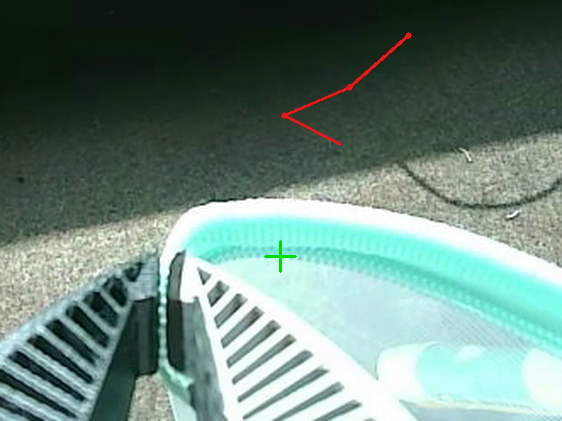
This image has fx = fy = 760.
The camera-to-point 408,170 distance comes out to 295 mm.
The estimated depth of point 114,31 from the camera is 324 mm.
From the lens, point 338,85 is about 310 mm away.
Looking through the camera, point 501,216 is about 287 mm away.
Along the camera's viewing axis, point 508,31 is 318 mm out.
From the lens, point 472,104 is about 305 mm away.
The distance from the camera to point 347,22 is 323 mm.
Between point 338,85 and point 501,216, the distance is 81 mm.
